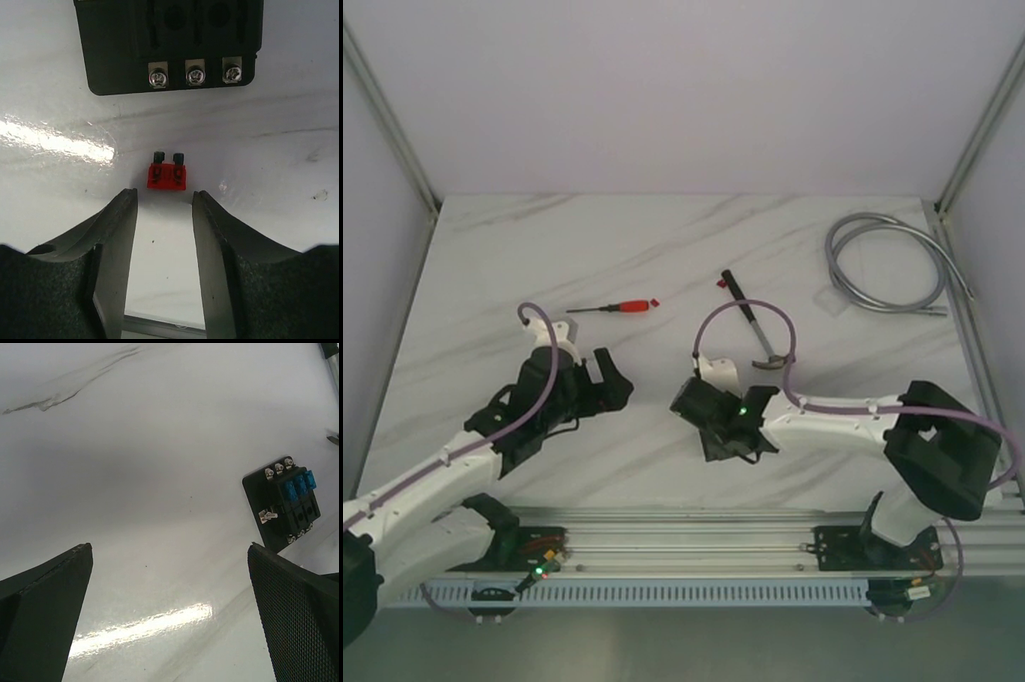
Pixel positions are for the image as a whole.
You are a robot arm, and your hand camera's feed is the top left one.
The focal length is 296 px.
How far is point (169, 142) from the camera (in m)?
0.140
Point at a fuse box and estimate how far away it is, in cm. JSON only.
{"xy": [168, 35], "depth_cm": 10.2}
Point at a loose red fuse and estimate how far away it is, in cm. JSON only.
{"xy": [166, 175], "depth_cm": 14.3}
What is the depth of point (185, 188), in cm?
14.4
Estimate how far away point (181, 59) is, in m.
0.117
